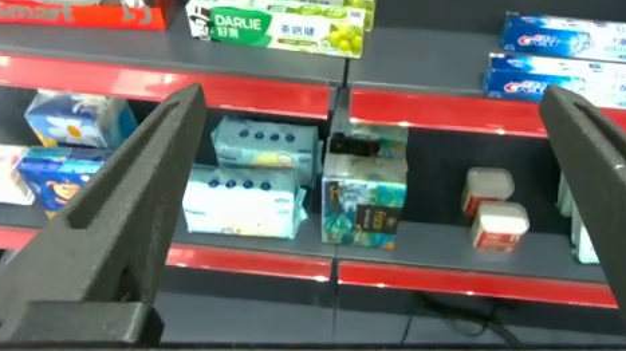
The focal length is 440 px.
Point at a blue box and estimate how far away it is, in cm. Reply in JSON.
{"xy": [538, 35], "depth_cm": 56.7}
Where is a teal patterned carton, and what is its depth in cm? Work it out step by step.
Pixel: (362, 178)
Opposite edges: (322, 196), (403, 205)
Size in pixels = √((403 - 322)² + (205 - 196)²) = 81 px
True size ≈ 13.1 cm
Depth = focal length × true size / size in pixels = 440 × 13.1 / 81 = 71.2 cm
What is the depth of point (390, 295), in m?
1.09
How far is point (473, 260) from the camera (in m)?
0.80
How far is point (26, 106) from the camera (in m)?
0.94
